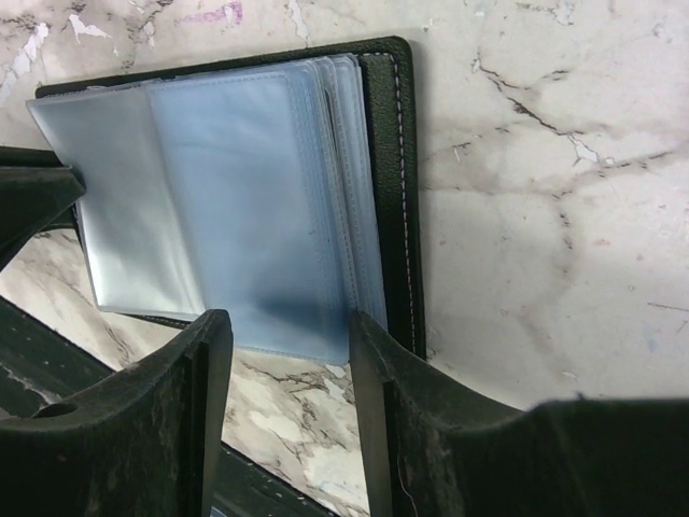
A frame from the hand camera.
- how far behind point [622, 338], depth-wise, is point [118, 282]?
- 6.7 cm.
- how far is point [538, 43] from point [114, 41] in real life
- My estimate is 13.5 cm.
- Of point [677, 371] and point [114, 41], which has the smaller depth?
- Point [677, 371].
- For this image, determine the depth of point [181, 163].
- Point [181, 163] sits about 15.0 cm away.
